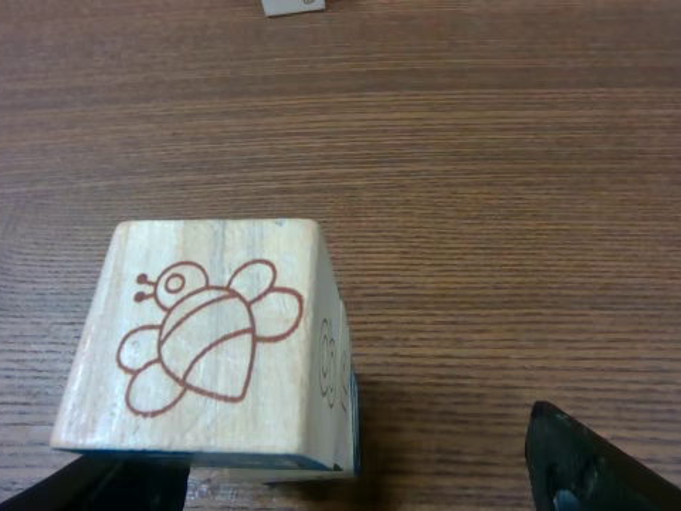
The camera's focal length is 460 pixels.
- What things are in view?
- Pale wooden blocks, a brown wood-grain surface, black gripper fingers, a small whitish object
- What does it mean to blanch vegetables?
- Boil briefly, then cool in ice water
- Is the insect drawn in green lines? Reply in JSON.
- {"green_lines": false, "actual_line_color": "reddish-brown"}
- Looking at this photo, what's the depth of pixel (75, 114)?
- about 21 cm
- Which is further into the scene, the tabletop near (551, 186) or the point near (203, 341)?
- the tabletop
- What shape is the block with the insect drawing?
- A cube with rounded edges
